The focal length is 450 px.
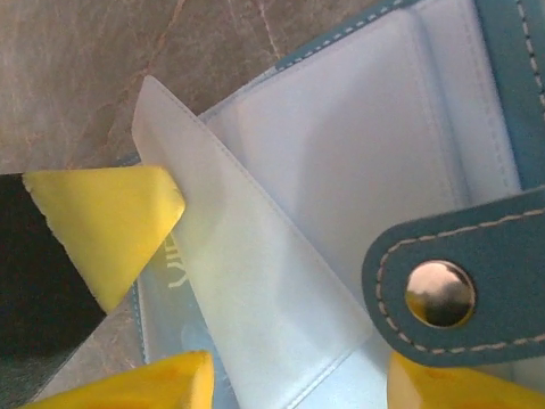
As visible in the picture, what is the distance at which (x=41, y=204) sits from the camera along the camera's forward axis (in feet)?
0.32

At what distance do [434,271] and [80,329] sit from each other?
7.8 cm

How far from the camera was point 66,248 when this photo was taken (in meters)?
0.10

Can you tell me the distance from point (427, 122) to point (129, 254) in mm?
74

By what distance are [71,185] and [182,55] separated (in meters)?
0.07

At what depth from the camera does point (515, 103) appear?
0.235ft

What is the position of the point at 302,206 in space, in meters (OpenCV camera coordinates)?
(0.007, 0.001, 0.104)

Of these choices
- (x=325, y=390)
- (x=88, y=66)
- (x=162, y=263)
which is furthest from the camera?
(x=88, y=66)

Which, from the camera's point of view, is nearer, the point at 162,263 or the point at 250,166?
the point at 250,166

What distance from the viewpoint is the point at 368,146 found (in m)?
0.09

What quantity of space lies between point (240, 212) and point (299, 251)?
0.02 meters

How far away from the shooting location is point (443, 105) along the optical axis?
0.08 m

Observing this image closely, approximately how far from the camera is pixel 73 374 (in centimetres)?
25.3

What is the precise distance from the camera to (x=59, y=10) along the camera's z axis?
0.22 meters

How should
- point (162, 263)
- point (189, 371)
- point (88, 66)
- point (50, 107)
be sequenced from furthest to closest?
point (50, 107) → point (88, 66) → point (162, 263) → point (189, 371)

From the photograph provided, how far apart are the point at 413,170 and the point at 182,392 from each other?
5.7cm

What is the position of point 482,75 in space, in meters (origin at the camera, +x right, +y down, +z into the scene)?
(0.036, -0.022, 0.074)

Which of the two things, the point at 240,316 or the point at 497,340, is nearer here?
the point at 497,340

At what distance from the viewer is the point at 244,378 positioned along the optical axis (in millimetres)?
117

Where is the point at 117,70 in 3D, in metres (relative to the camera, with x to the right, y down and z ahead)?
(-0.062, -0.054, 0.181)

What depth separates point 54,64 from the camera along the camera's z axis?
0.23m
